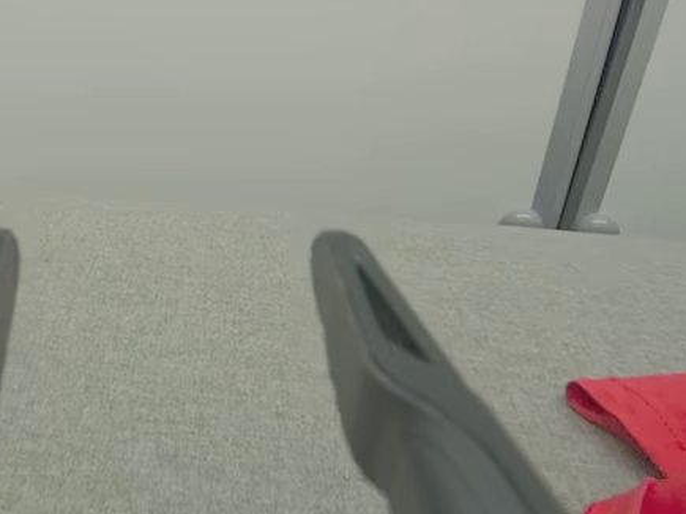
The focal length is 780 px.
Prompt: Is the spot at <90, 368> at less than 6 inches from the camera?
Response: No

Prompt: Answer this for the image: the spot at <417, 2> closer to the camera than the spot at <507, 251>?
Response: No

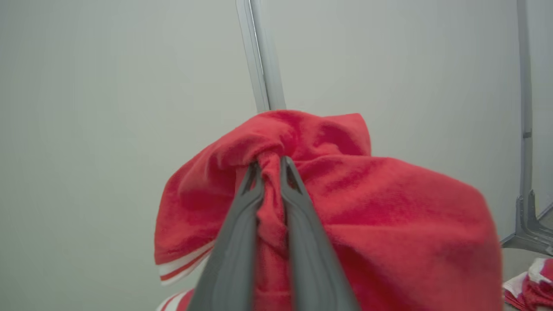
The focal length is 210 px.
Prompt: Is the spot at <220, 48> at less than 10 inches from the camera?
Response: No

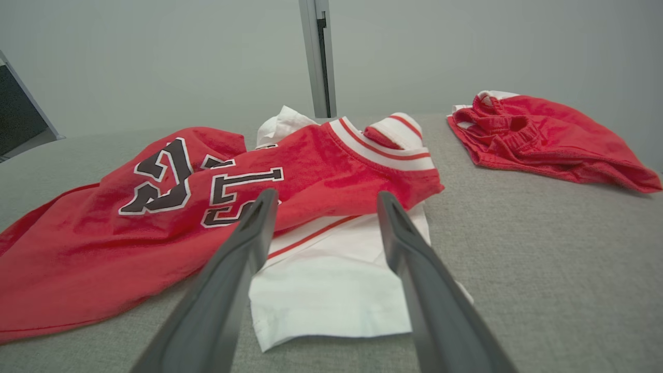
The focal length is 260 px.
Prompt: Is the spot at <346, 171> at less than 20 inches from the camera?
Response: Yes

